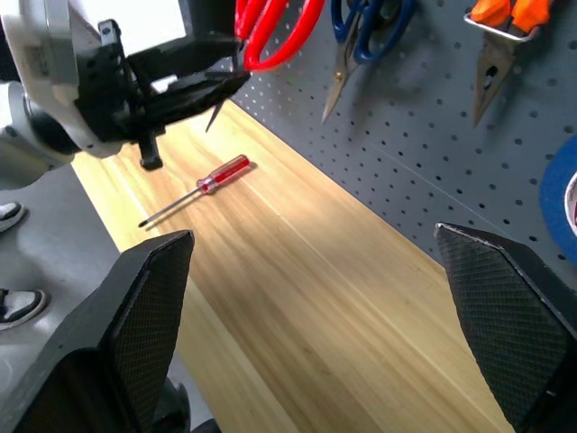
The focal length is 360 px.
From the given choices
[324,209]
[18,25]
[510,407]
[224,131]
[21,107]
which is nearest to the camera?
[510,407]

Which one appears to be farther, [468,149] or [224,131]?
[224,131]

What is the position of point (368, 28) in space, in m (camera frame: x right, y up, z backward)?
(0.071, 0.157, -0.294)

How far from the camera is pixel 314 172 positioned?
522 mm

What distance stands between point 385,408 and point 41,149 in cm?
35.0

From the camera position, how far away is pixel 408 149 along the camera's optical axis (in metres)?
0.36

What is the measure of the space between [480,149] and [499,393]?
265 millimetres

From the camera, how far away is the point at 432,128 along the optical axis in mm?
321

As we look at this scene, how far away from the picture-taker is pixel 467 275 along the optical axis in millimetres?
86

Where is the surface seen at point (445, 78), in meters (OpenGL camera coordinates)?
(0.130, 0.111, -0.283)

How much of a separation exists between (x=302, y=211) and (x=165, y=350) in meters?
0.40

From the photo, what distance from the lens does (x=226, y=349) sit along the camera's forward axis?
0.36 m

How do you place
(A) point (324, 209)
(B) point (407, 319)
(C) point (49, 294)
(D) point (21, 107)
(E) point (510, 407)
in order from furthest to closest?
(C) point (49, 294), (A) point (324, 209), (B) point (407, 319), (D) point (21, 107), (E) point (510, 407)

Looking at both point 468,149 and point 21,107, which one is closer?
point 21,107

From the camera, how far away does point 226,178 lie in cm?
52.1

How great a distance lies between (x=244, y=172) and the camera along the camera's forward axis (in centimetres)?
53.0

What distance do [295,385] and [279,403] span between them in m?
0.02

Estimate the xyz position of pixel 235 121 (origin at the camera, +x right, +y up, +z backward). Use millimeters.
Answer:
(-84, 166, -620)

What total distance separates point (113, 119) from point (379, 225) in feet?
1.07

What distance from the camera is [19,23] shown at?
0.499 ft

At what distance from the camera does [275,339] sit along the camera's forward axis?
36.7 cm

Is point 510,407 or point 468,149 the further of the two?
point 468,149

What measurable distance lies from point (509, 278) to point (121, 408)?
0.08 meters
